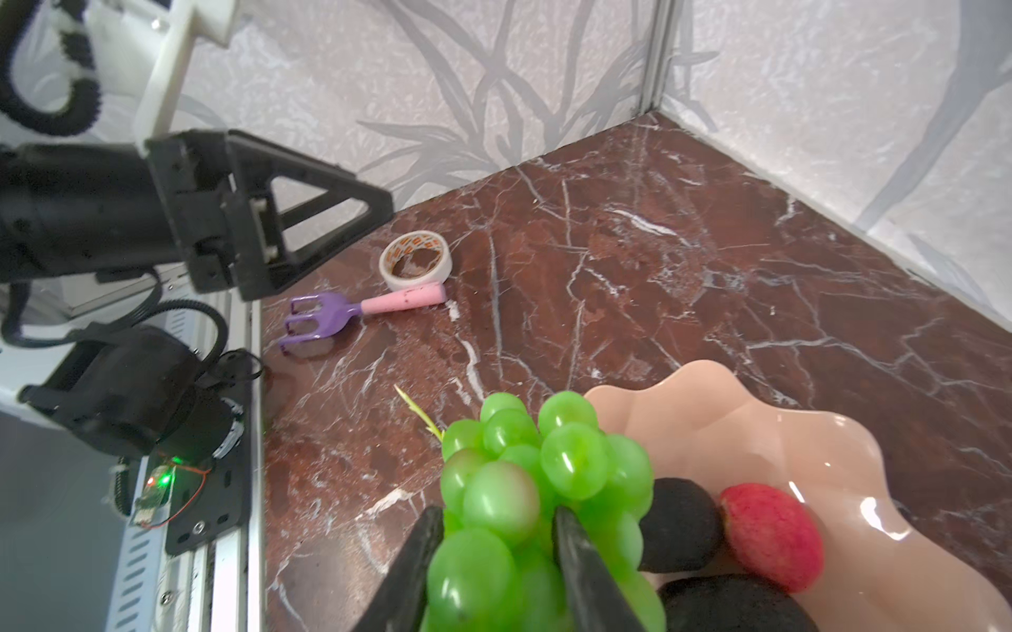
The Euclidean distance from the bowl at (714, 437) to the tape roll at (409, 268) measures 39 centimeters.
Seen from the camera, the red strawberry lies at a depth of 23 centimeters.
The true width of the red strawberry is 5 centimeters.
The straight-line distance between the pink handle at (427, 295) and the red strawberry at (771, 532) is 36 centimeters.
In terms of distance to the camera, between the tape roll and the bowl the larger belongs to the tape roll.
